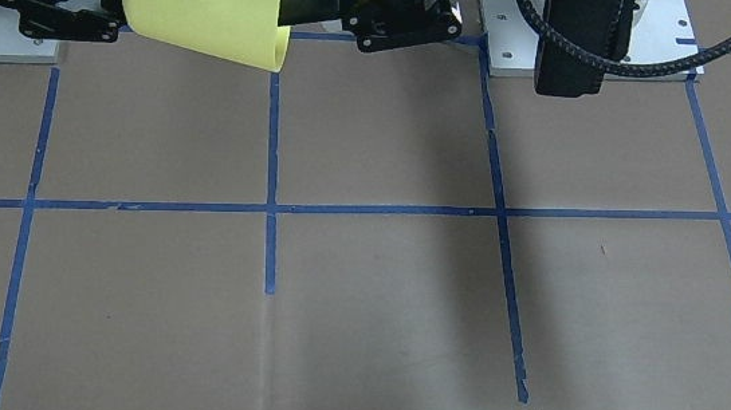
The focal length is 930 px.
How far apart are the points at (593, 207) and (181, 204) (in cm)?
43.2
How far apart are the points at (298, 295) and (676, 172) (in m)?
0.44
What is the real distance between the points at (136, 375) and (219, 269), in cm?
13.7
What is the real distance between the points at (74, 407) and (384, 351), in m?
0.29
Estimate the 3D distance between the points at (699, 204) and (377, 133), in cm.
35.2
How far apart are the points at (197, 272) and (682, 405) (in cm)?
48.2
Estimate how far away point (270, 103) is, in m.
1.03
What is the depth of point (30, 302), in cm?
90.4
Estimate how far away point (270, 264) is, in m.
0.94
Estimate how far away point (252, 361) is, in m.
0.88
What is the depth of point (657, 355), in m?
0.91
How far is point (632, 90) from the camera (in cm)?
108.0
